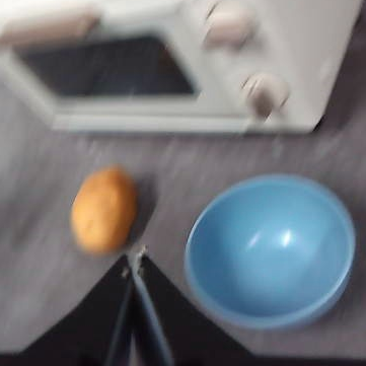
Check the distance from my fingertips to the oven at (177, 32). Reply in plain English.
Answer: The separation between the fingertips and the oven at (177, 32) measures 285 millimetres.
